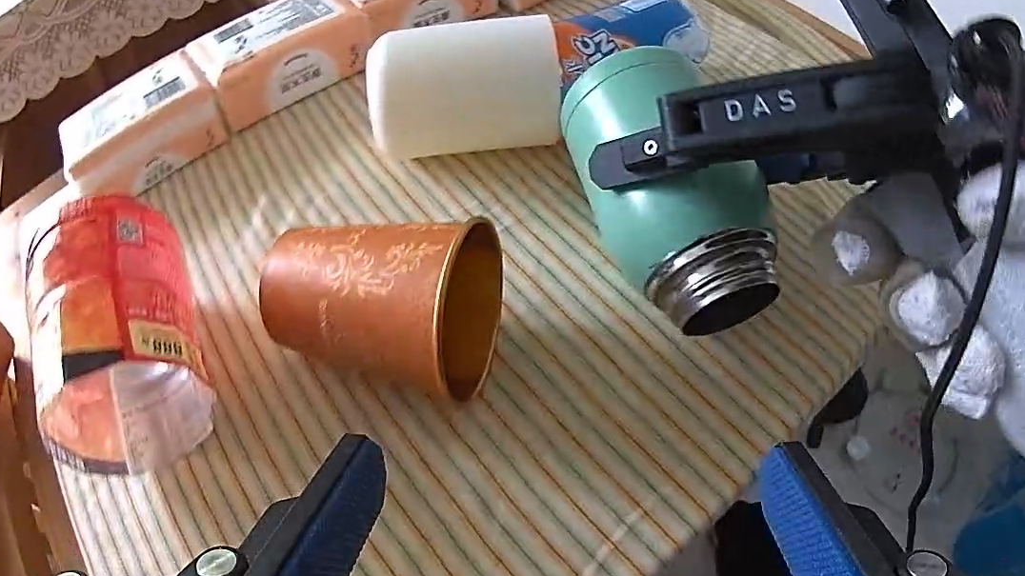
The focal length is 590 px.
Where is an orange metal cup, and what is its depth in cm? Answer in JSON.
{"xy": [391, 296], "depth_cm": 21.0}
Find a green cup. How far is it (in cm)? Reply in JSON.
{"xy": [680, 218], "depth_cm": 21.7}
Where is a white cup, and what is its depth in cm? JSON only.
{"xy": [468, 101], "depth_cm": 29.9}
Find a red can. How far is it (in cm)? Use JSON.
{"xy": [115, 320], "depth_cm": 17.7}
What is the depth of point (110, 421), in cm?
19.0
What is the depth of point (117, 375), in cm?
18.0
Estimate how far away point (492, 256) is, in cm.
25.5
